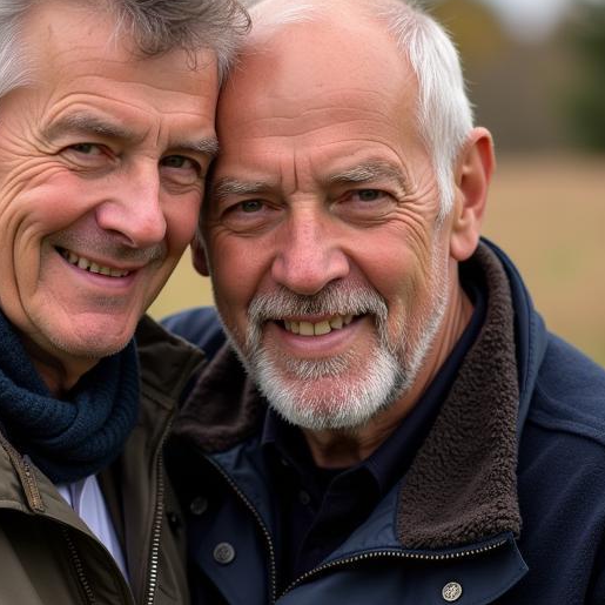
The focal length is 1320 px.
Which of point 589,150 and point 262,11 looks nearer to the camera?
point 262,11

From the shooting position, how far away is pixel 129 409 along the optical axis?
8.55 feet

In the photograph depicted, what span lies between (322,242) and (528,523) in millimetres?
706

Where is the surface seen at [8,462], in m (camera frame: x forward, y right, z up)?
(2.17, -0.49, -0.27)

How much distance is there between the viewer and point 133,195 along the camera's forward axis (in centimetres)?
250

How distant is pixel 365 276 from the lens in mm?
2755

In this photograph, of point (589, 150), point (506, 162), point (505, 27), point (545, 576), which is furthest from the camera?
point (505, 27)

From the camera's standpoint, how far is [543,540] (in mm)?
2383

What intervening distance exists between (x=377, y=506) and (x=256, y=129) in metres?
0.80

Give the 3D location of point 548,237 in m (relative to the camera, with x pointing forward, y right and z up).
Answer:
(15.08, 2.73, 0.71)

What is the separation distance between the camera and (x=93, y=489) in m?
2.65

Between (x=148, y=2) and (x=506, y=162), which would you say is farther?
(x=506, y=162)

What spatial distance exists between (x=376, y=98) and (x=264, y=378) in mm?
624

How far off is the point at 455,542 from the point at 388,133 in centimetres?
86

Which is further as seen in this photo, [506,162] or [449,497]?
[506,162]

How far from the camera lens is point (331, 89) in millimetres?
2713

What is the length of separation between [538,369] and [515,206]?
14.8 m

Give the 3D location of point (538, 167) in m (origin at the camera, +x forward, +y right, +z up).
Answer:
(23.44, 4.07, 2.32)

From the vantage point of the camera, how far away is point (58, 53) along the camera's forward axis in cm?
240

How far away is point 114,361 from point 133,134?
1.58 ft

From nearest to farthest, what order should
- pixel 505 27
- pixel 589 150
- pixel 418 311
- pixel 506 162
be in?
pixel 418 311, pixel 506 162, pixel 589 150, pixel 505 27

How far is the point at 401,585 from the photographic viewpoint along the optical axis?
8.00 ft

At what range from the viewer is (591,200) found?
1738 centimetres
